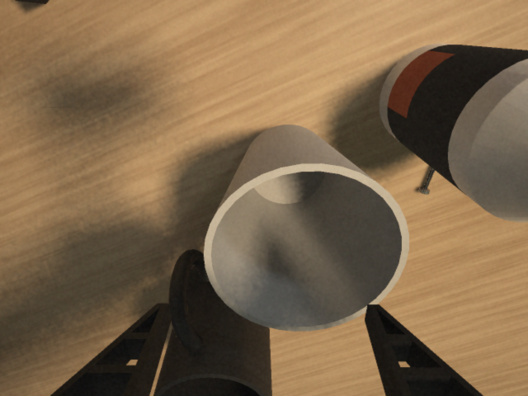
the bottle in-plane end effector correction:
2.9 in to the right and 2.4 in up
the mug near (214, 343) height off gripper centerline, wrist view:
2.6 in down
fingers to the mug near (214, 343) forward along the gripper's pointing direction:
1.5 in
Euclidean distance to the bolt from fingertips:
6.5 in
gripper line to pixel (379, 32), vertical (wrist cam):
3.4 in up
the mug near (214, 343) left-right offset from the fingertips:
1.2 in to the left
